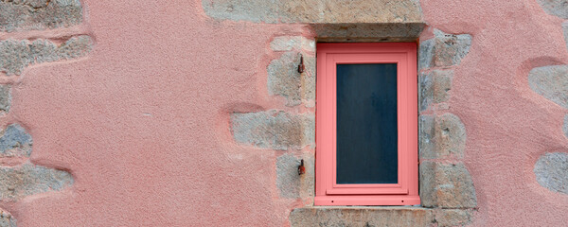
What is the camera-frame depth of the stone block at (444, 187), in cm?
273.0
